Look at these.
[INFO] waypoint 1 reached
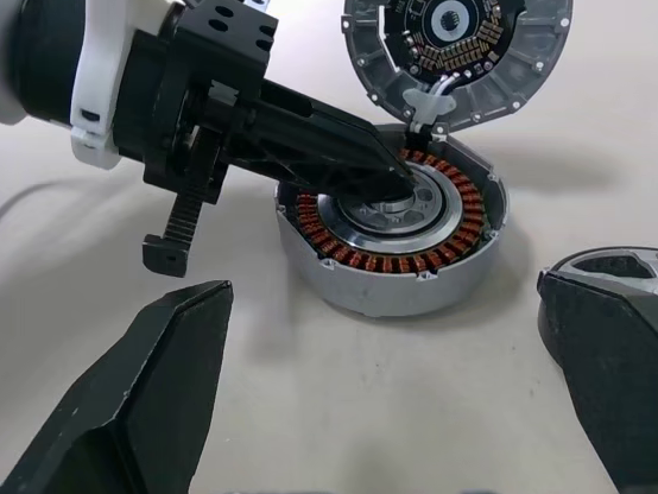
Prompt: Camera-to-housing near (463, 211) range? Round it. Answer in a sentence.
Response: I'd say 7 inches.

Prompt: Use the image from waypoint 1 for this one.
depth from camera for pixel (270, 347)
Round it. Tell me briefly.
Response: Roughly 7 inches.

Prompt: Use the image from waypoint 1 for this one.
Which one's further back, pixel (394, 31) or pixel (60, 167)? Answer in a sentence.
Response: My answer is pixel (60, 167).

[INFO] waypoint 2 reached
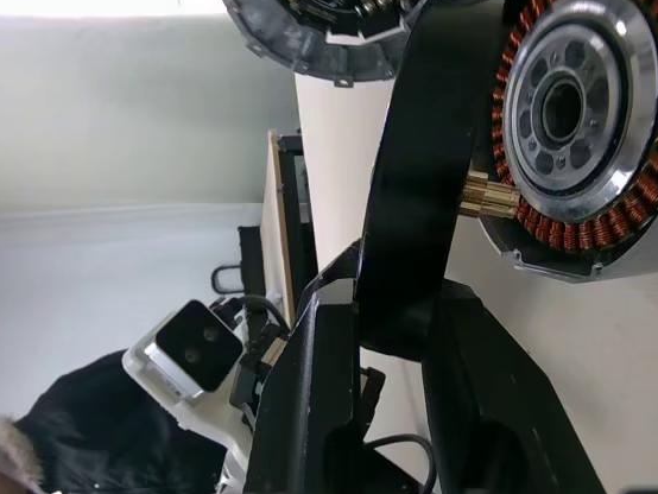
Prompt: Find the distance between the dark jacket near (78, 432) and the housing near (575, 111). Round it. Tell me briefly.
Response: 43 inches

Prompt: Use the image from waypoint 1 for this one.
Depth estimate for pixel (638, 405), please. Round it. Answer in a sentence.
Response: The camera is 3 inches from pixel (638, 405).

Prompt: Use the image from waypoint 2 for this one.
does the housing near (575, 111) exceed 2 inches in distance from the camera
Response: Yes.

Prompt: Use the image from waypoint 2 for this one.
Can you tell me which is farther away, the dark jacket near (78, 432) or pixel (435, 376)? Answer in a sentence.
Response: The more distant is the dark jacket near (78, 432).

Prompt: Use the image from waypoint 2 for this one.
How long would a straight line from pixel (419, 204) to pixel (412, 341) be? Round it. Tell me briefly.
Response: ~1 inch

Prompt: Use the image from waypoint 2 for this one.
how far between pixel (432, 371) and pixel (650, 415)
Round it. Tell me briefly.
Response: About 4 inches.

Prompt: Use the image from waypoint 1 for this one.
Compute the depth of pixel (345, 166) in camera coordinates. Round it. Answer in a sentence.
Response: It's roughly 7 inches from the lens.

